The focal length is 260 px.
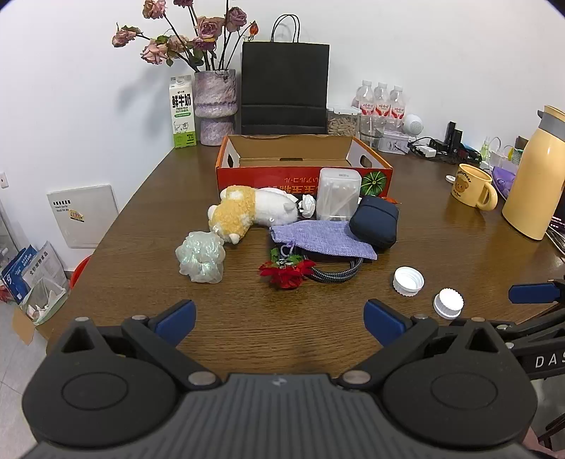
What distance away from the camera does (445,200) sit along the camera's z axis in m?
0.527

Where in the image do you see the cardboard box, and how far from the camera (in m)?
(303,155), 0.660 m

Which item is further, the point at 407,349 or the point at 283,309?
the point at 283,309

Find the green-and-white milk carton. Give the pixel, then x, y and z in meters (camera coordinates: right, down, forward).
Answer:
[182, 113], at (-0.301, -0.379, 0.712)

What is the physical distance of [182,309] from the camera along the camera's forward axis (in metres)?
0.120

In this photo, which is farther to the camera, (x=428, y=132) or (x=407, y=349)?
(x=428, y=132)

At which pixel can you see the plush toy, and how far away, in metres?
[247,211], 0.377 metres

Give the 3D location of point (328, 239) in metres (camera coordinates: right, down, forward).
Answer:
(0.066, 0.004, 0.357)

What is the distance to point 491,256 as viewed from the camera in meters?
0.366

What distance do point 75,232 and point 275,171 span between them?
1183 mm

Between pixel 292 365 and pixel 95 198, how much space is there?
3.692 ft

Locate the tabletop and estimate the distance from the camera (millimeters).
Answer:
[265, 325], 272 millimeters

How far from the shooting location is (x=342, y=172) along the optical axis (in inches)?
15.77

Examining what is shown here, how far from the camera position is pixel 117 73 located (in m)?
0.674

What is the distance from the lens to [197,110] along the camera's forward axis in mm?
704

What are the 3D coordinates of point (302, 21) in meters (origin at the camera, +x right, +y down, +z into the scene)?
(0.072, -0.692, 0.638)

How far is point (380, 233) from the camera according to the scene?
35.0cm

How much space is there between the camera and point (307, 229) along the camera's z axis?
0.360m

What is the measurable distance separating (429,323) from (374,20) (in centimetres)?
97.2

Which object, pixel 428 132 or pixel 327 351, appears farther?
pixel 428 132

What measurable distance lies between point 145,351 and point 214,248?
0.778ft
